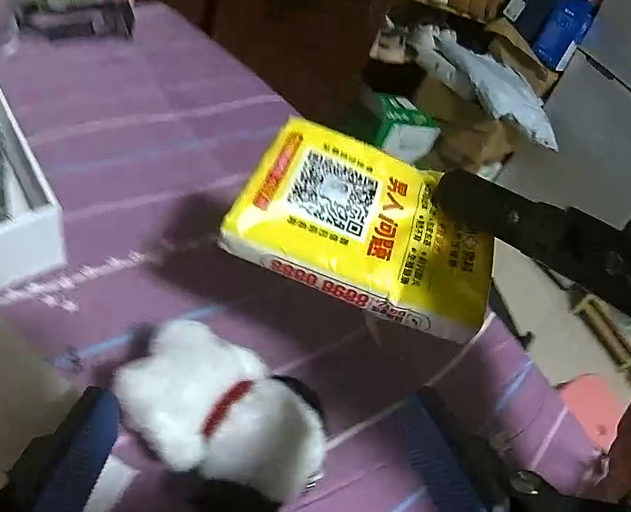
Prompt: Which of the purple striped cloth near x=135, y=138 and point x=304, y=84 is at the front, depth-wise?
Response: the purple striped cloth near x=135, y=138

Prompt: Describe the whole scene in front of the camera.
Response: A yellow packet with a QR code and red and black printing is held up over a surface covered with a purple striped cloth. Below it lies a white plush toy with black parts and a red band, and part of a white box is at the left edge. Bags, boxes and other clutter fill the background at the top right.

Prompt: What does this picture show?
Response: It shows a yellow printed packet held by a black gripper above a purple cloth, with a black and white plush toy lying below.

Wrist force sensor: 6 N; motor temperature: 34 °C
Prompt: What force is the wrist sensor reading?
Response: The wrist force sensor reads 6 N.

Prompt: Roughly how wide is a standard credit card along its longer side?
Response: A standard credit card is about 8.6 centimetres along its longer side.

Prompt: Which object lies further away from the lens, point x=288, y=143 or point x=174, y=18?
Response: point x=174, y=18

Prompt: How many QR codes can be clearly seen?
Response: Just one

